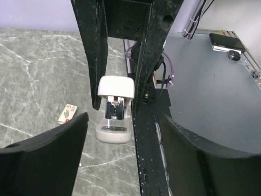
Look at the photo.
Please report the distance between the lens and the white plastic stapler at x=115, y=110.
That's 12 centimeters.

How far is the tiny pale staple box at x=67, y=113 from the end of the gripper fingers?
approx 31 centimeters

